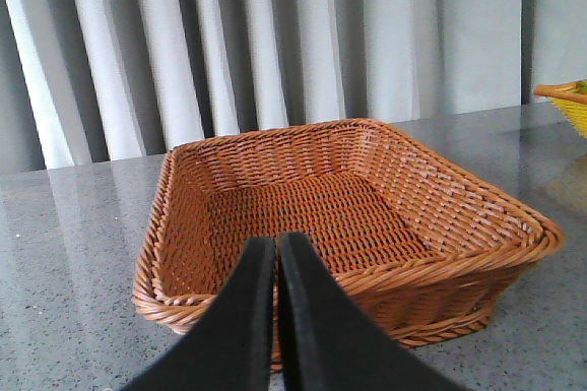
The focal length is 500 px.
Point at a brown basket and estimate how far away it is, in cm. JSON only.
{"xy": [418, 240], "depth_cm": 40.0}
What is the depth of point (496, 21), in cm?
76.8
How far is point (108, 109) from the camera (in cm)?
74.0
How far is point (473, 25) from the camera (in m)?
0.77
